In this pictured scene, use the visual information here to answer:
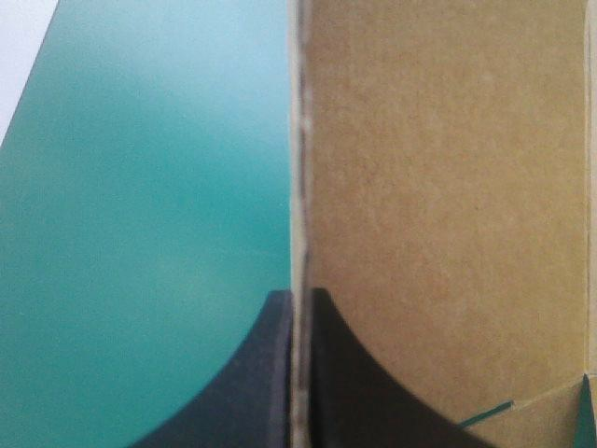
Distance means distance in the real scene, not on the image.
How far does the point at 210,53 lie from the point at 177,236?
0.490 feet

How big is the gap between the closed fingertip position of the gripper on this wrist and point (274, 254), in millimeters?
226

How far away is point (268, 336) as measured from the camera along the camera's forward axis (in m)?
0.091

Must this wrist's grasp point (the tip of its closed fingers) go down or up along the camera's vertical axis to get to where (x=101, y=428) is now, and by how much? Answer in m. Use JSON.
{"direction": "down", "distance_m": 0.173}

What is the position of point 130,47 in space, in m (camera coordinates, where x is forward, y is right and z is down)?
(0.396, -0.141, -0.131)

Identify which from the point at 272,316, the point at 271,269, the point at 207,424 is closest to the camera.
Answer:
the point at 207,424

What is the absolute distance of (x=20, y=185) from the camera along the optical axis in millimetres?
456

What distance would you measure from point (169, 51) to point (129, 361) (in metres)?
0.266

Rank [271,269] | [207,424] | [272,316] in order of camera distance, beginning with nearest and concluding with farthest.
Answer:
[207,424] < [272,316] < [271,269]

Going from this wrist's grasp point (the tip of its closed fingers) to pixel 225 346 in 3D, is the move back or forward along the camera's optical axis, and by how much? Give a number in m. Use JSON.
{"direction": "forward", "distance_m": 0.244}

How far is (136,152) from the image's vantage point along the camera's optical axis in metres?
0.396

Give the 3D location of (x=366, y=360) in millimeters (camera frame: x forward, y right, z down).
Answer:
(82, 13, 28)

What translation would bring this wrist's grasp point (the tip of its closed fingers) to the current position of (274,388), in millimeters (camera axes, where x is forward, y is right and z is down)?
(-46, -5, -2)

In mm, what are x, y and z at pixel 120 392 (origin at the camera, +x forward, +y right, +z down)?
(408, -153, 168)

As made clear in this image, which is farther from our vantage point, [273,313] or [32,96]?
[32,96]

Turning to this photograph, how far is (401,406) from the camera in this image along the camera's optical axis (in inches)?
2.66

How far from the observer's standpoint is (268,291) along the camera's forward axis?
348 mm

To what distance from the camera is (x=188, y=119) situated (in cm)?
37.3

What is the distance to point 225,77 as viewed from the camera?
1.177ft

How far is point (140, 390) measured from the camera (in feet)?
1.310

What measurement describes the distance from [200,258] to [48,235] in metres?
0.173

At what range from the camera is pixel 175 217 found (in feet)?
1.249

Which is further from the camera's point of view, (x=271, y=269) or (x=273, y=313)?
(x=271, y=269)

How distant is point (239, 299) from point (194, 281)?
43 mm

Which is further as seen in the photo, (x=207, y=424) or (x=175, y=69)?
(x=175, y=69)

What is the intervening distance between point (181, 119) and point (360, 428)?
34.4cm
